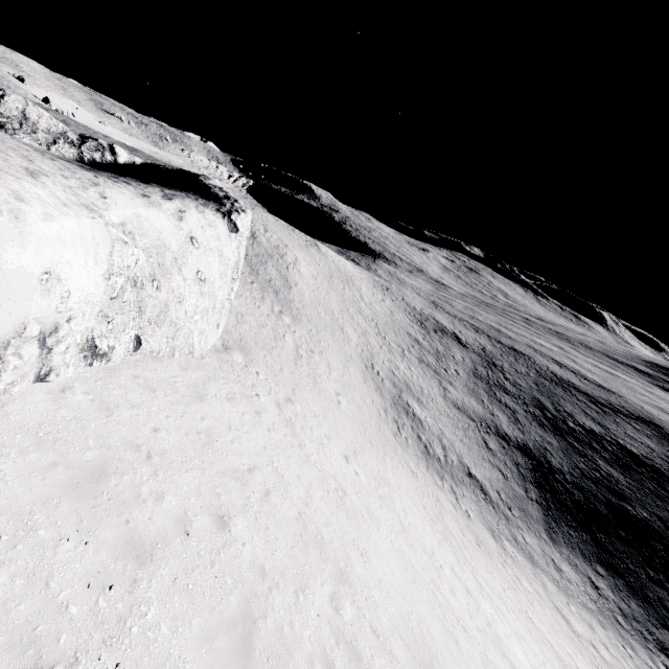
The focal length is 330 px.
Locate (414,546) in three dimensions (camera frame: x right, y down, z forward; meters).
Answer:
(4.05, 10.71, 16.92)

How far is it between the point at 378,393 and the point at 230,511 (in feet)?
92.3

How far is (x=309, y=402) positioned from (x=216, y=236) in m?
12.3

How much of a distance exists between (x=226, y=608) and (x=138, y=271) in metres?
9.84

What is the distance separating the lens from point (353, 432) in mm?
25562

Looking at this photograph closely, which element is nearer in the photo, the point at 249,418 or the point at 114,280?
the point at 114,280

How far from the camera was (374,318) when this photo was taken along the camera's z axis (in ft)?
175

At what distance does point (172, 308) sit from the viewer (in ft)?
43.4

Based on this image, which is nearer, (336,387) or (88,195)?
(88,195)

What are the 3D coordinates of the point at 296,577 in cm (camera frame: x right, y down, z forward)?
(-97, 618, 851)

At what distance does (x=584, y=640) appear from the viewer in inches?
883

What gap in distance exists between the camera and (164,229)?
13.1 meters

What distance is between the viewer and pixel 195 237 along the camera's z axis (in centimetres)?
1494

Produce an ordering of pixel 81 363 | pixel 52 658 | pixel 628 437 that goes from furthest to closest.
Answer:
pixel 628 437, pixel 81 363, pixel 52 658

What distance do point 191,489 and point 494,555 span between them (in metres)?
26.7

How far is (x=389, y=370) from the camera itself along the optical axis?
41.9m

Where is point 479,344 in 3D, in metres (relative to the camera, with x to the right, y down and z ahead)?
(32.06, 2.20, 74.06)

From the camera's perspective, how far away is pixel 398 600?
36.7ft

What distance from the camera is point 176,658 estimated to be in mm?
5141

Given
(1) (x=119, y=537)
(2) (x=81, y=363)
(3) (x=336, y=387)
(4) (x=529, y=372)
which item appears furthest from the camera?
(4) (x=529, y=372)

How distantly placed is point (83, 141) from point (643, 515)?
6393 cm

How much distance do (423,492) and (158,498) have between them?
23980 millimetres

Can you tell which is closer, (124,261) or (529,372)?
(124,261)
